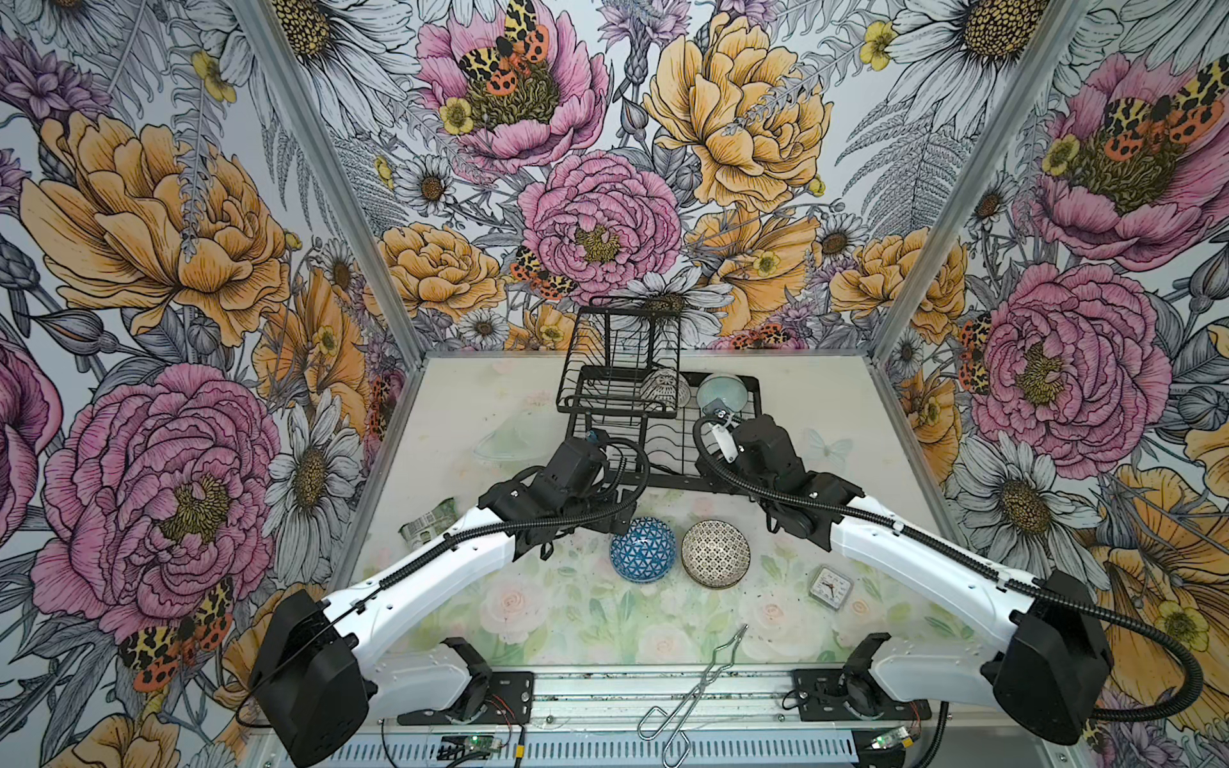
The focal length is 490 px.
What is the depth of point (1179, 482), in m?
0.599
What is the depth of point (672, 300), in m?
1.162
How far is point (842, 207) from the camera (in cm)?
98.2
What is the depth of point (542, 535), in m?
0.573
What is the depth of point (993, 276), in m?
0.898
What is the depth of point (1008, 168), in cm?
86.0
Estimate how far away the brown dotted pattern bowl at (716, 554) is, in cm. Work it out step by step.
True size ≈ 12.2 cm
Edge pixels: (680, 554), (751, 554)
Apparent size = 751 - 680 = 71 px
Depth = focal length * true size / apparent size = 490 * 12.2 / 71 = 84.2 cm
